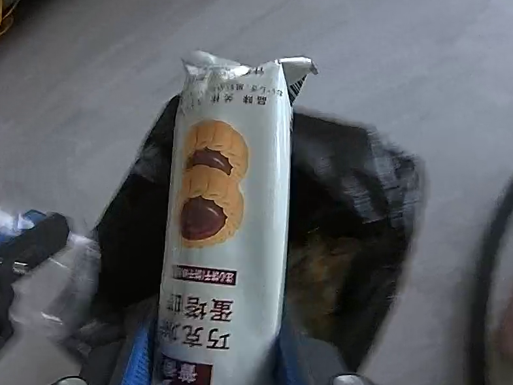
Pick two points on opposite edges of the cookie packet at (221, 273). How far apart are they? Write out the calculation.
True size ~ 3.3 cm
Endpoints: (163, 268), (284, 280)
Size in the image = sqrt((284 - 163)**2 + (280 - 268)**2) = 122 px
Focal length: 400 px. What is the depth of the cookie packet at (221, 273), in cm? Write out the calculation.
Distance from the camera = focal length * true size / size in the image = 400 * 3.3 / 122 = 10.8 cm
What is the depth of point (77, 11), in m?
1.13
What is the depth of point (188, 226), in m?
0.11
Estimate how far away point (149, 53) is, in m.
0.90
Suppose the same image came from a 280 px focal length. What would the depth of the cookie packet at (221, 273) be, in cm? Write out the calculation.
Distance from the camera = focal length * true size / size in the image = 280 * 3.3 / 122 = 7.6 cm
